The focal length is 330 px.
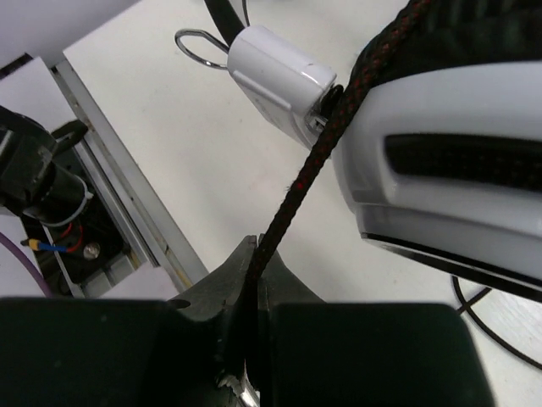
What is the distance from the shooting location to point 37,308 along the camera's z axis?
0.033 metres

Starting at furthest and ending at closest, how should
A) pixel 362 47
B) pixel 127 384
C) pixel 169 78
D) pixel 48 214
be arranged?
pixel 169 78 → pixel 362 47 → pixel 48 214 → pixel 127 384

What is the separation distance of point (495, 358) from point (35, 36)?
727mm

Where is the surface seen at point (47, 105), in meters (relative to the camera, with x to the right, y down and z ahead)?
(-0.330, -0.151, 0.483)

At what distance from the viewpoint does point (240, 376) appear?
71 mm

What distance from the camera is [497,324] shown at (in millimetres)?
276

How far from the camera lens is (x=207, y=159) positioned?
15.50 inches

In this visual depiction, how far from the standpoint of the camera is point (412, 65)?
0.069 m

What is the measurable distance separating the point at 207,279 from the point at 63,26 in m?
0.625

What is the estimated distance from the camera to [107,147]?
442 mm

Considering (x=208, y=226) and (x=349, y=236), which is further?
(x=208, y=226)

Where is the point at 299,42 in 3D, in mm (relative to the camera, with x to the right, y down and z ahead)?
(38, -221, 441)

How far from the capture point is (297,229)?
1.114ft

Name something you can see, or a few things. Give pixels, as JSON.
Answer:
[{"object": "white earcup", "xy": [456, 161]}, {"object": "braided cable", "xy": [305, 170]}]

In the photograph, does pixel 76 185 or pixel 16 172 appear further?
pixel 76 185

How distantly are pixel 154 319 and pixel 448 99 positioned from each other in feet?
0.204

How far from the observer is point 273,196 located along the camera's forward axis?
35.9cm
